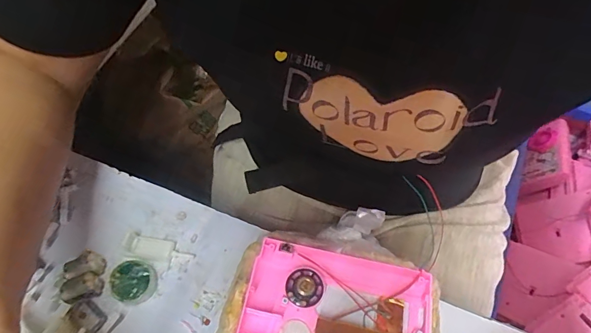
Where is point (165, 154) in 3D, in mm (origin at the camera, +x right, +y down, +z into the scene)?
(-321, -31, 1004)

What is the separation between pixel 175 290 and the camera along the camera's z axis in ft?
1.098

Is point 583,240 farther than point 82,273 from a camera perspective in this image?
Yes

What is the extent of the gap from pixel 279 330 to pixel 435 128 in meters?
0.177

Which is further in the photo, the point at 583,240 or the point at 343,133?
the point at 583,240

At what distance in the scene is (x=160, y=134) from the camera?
40.07 inches

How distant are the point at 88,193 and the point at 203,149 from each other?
27.32 inches

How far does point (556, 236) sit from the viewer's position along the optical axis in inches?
27.48

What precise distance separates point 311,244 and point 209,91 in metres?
0.736

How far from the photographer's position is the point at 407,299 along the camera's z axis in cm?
31.0

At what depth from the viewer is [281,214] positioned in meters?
0.449

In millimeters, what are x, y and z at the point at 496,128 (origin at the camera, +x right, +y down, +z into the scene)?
(126, -24, 254)

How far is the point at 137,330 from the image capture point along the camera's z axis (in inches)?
12.45

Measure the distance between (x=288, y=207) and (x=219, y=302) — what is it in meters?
0.147

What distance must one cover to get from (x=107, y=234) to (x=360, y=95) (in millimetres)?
255

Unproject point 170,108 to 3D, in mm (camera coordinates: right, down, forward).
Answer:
(-314, -146, 1022)

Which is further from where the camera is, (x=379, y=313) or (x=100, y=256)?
(x=100, y=256)

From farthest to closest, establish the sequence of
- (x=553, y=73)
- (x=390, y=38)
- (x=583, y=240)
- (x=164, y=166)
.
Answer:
(x=164, y=166) → (x=583, y=240) → (x=390, y=38) → (x=553, y=73)

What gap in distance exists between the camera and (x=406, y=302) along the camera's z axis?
1.015ft

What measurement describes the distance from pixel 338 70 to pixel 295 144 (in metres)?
0.174

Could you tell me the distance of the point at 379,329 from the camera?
296 mm

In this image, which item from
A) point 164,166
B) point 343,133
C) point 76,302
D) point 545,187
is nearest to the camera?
point 343,133

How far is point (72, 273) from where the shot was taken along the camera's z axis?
12.69 inches
